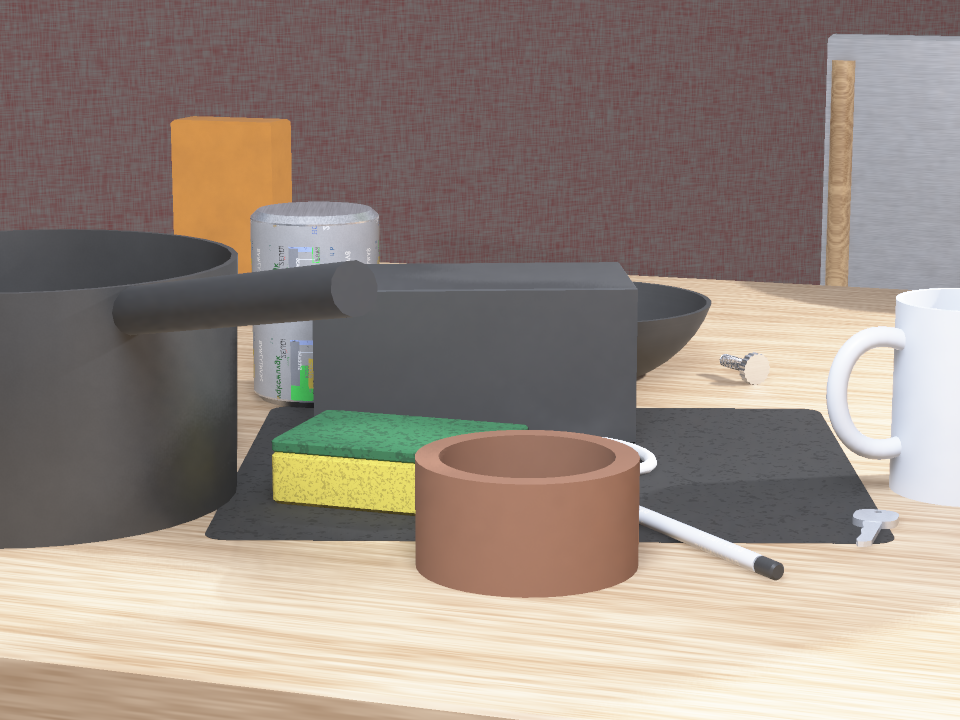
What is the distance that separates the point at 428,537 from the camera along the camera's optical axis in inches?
35.62

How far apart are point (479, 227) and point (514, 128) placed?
24.1cm

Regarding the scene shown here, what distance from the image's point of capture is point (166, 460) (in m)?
0.979

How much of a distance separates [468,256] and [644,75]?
0.602m

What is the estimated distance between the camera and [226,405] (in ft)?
3.343

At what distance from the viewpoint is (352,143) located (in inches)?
189.69

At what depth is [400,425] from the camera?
3.445ft

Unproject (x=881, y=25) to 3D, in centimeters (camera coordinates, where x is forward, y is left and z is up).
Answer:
(528.3, -98.4, 82.0)

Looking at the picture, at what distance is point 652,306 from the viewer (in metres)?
1.371

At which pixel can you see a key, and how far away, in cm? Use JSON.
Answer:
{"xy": [873, 524], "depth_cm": 98.1}

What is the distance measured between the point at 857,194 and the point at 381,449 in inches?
65.46

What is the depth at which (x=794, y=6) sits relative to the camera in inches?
203.98

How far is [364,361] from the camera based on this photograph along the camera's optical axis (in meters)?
1.130

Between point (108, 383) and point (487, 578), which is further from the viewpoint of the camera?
point (108, 383)

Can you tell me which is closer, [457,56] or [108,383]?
[108,383]

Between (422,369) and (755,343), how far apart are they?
35.7 centimetres

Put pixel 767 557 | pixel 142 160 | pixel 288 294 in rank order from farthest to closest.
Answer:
pixel 142 160, pixel 767 557, pixel 288 294

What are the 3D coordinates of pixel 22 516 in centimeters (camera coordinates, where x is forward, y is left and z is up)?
(95.2, 20.2, -6.9)
